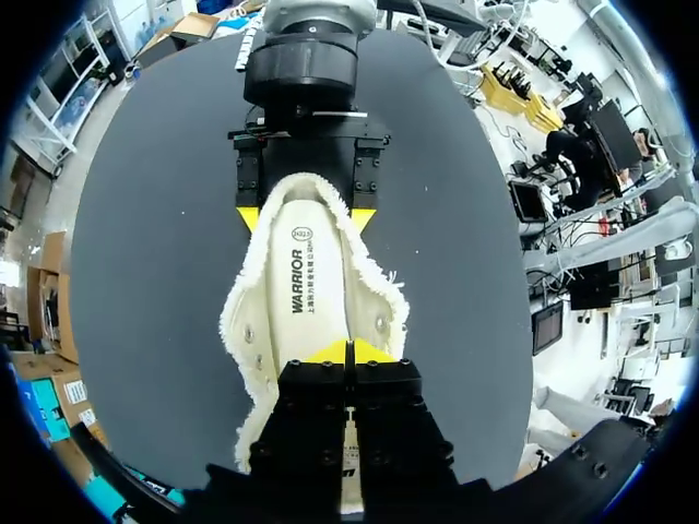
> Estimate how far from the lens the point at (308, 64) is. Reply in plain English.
Looks like 3.3 in.
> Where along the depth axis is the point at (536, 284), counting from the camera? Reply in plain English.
The depth is 34.1 in.
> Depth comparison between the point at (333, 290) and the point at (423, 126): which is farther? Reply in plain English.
I think the point at (423, 126).
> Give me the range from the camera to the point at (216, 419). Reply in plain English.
About 6.3 in from the camera.
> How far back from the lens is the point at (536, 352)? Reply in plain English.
26.8 in, roughly.
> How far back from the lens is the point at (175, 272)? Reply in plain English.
The point at (175, 272) sits about 7.2 in away.
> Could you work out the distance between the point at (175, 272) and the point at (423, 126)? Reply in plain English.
It's about 13.5 in.
